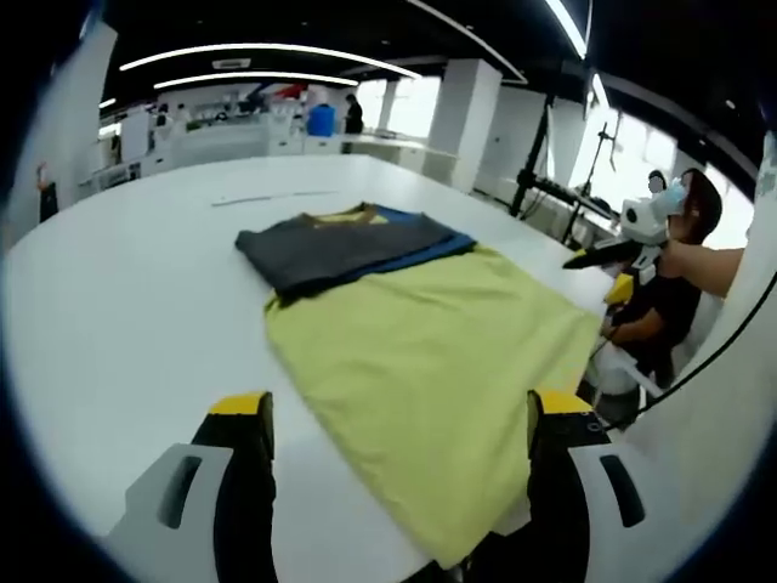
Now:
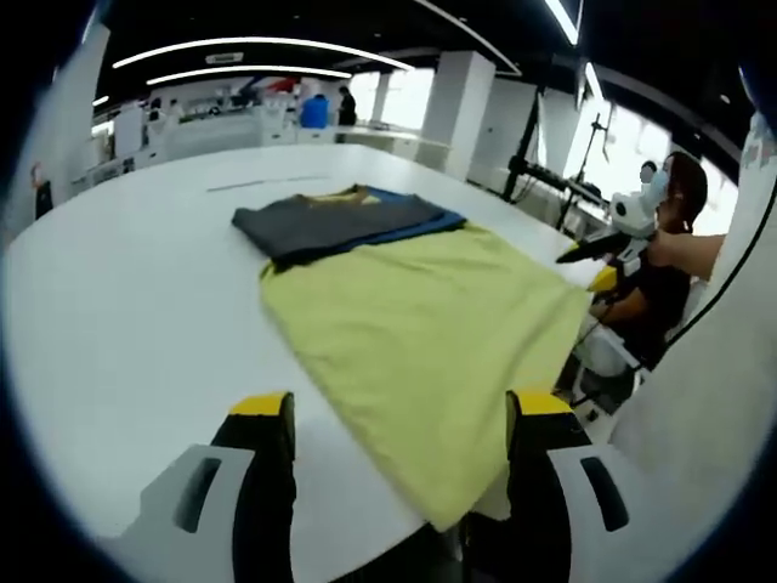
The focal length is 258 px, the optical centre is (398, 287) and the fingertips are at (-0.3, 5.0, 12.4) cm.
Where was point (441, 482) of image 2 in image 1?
[448, 521]
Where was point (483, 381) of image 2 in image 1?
[494, 416]
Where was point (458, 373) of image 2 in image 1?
[468, 411]
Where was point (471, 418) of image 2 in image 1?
[482, 453]
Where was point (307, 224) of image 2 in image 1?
[313, 249]
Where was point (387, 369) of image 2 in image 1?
[397, 414]
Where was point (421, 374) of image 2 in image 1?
[431, 416]
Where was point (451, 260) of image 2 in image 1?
[460, 289]
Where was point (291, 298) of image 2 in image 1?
[298, 334]
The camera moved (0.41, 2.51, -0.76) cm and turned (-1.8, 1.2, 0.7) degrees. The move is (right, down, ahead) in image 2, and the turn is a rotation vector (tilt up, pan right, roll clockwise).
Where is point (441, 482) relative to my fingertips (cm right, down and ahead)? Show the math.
In image 1: (448, 521)
Lens distortion: too large to triangulate
Depth ≈ 11.4 cm
Right of the camera ≈ 2.4 cm
Down from the camera ≈ 11.1 cm
Offset = (right, down, depth) − fingertips = (2.4, 11.1, 11.4) − (-0.3, 5.0, 12.4) = (2.7, 6.1, -1.0) cm
Between the fingers? no
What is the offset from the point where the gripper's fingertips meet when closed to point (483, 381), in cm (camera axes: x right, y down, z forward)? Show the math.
In image 1: (494, 416)
Lens distortion: too large to triangulate
Depth ≈ 17.9 cm
Right of the camera ≈ 6.5 cm
Down from the camera ≈ 7.2 cm
Offset = (right, down, depth) − fingertips = (6.5, 7.2, 17.9) − (-0.3, 5.0, 12.4) = (6.8, 2.2, 5.5) cm
Between the fingers? no
